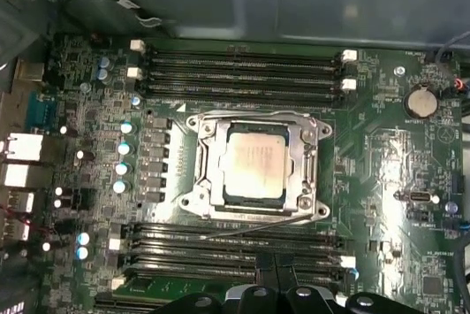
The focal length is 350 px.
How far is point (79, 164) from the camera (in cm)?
24.6
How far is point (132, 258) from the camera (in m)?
0.23
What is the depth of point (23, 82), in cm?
23.6
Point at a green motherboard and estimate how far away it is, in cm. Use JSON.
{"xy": [389, 183], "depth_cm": 24.1}
